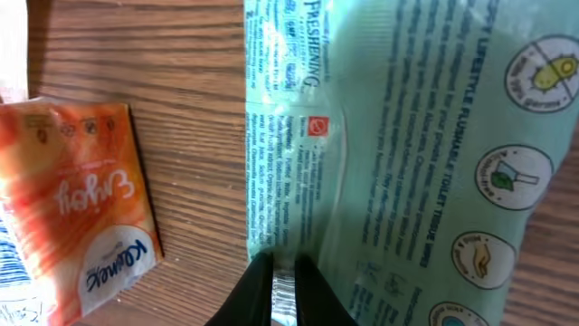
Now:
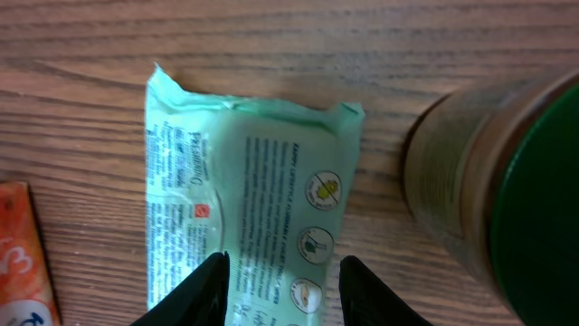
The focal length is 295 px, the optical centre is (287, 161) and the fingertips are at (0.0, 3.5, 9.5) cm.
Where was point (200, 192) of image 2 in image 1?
[317, 98]
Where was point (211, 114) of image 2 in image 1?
out of view
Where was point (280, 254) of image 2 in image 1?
[439, 193]
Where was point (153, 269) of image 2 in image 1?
[254, 201]
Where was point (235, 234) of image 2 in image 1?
[365, 162]
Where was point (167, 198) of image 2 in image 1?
[272, 107]
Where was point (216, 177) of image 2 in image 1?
[342, 74]
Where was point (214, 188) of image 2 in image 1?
[338, 93]
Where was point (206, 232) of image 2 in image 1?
[323, 158]
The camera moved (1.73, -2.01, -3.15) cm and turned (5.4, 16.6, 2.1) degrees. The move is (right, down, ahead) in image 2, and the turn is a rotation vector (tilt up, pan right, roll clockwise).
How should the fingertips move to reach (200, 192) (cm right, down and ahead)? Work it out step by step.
Match in image 1: (317, 98)
Lens distortion: small
Corrected for the turn = (317, 98) rotated by (-5.4, -16.6, -2.1) degrees = (229, 127)
Disparity in y = 127 − 192 = -65 px
Pixels from centre = 127 − 161 = -34 px
Depth = (focal length × move down − pixels from centre × move ahead) ÷ disparity = (295 × (-2.01) − (-34) × (-3.15)) ÷ (-65) = (-592.95 − 107.1) ÷ (-65) = -700.05 ÷ (-65) = 10.8 cm
Right of the camera = (x − centre x) × depth ÷ focal length = (200 − 287) × 10.8 ÷ 295 = -3.2 cm
Down from the camera = (y − centre y) × depth ÷ focal length = (192 − 161) × 10.8 ÷ 295 = 1.1 cm
Offset = (right, down, depth) − fingertips = (-3.2, 1.1, 10.8) − (0.0, 3.5, 9.5) = (-3.2, -2.4, 1.3) cm
Between the fingers? no
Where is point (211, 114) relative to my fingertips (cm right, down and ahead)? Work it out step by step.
Match in image 1: out of view, so can't triangulate
Depth ≈ 10.2 cm
Right of the camera = (x − centre x) × depth ÷ focal length = (211 − 287) × 10.2 ÷ 295 = -2.6 cm
Down from the camera = (y − centre y) × depth ÷ focal length = (114 − 161) × 10.2 ÷ 295 = -1.6 cm
Offset = (right, down, depth) − fingertips = (-2.6, -1.6, 10.2) − (0.0, 3.5, 9.5) = (-2.6, -5.1, 0.7) cm
Between the fingers? no
